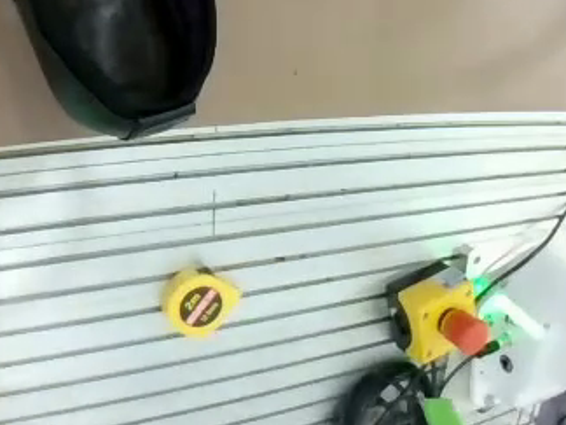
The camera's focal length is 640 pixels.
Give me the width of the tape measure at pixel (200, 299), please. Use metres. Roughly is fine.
around 0.06m
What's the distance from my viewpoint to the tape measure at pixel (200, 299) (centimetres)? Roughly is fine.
around 55cm
